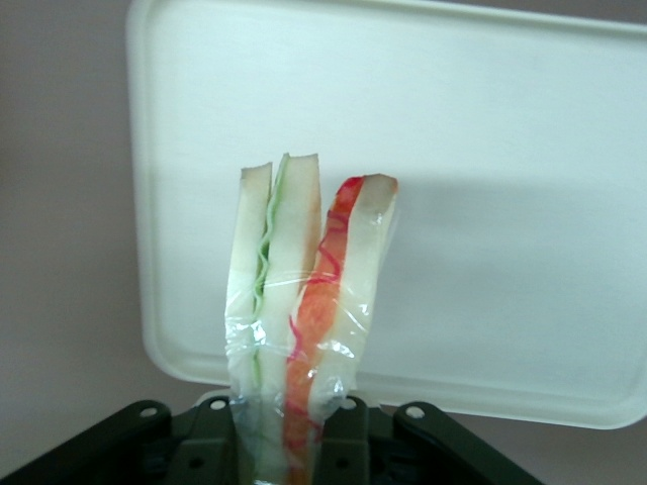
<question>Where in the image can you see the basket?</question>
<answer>I can't see the basket here.</answer>
<question>how far is it the point at (x=349, y=98) to the point at (x=463, y=136)
In meters, please. A rough figure will do.</question>
<answer>0.07 m</answer>
<question>Which sits in front relative to the camera, the tray at (x=505, y=151) or the point at (x=614, y=343)?</question>
<answer>the tray at (x=505, y=151)</answer>
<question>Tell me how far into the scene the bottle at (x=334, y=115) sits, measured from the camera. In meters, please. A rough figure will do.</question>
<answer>This image doesn't seem to have a bottle in it.</answer>
<question>I want to know how far the point at (x=618, y=371) is from the point at (x=37, y=181). In meters, please. A rough figure will do.</question>
<answer>0.43 m</answer>
